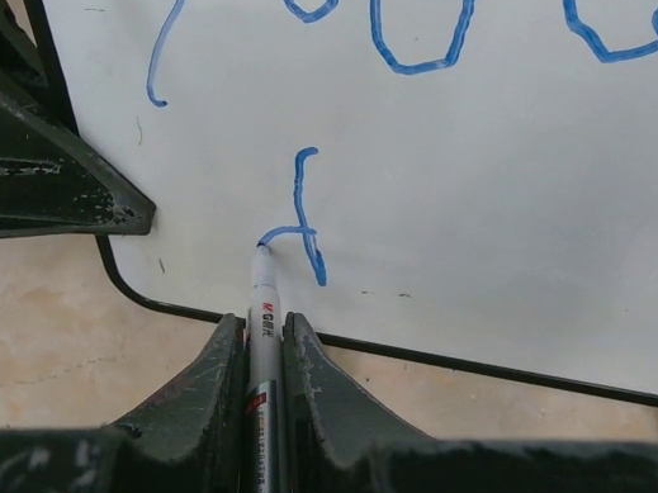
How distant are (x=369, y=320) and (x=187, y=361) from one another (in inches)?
3.56

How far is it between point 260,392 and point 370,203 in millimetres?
86

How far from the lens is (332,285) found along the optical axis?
0.195 m

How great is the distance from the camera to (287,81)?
0.151 meters

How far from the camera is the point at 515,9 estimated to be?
12.9 cm

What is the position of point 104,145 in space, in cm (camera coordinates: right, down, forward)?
(-7.5, -3.4, 17.9)

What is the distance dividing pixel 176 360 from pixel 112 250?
61 millimetres

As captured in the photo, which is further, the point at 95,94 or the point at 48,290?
the point at 48,290

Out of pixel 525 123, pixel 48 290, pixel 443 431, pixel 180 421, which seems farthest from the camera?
pixel 48 290

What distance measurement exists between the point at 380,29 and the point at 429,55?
0.014 m

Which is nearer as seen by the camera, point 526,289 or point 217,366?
point 217,366

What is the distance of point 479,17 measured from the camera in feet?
0.431

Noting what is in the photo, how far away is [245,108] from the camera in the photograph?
6.27 inches

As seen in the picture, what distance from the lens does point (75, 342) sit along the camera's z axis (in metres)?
0.245

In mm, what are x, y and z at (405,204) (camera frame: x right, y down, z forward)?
(23, -13, 168)

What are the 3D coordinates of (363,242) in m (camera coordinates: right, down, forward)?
(0.011, -0.001, 0.180)

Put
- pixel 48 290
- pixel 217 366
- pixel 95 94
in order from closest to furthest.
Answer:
pixel 217 366, pixel 95 94, pixel 48 290

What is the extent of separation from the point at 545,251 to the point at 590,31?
0.210 ft

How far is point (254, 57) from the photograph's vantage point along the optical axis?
149 millimetres

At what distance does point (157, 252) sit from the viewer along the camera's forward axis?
205 mm

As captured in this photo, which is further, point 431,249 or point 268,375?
point 431,249

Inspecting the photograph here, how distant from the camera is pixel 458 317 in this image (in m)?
0.191

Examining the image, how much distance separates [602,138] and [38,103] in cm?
16.4
